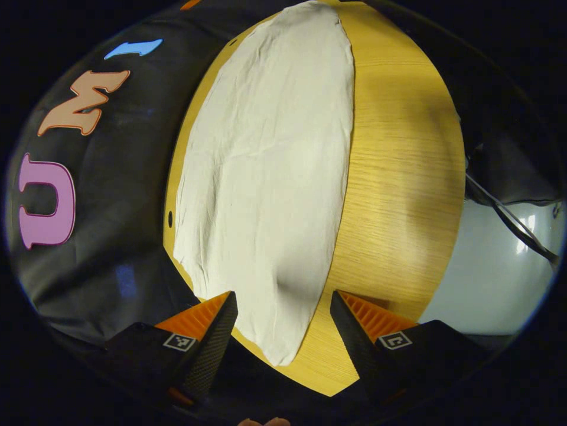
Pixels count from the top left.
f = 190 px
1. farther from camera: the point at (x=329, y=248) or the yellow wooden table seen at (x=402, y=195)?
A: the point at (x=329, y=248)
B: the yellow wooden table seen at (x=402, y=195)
A
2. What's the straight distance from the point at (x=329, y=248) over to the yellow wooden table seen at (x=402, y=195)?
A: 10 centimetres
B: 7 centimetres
B
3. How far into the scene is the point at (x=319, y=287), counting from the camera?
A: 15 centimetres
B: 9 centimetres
A
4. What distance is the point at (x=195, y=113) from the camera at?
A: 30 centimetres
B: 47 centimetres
B
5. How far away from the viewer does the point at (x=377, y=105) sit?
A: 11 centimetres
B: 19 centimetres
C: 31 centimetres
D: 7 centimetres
A
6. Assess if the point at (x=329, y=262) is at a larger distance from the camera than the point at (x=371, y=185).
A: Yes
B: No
A
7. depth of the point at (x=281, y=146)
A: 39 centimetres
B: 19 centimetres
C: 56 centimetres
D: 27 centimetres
B
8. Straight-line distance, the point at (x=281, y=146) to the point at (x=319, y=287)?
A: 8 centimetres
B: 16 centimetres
B
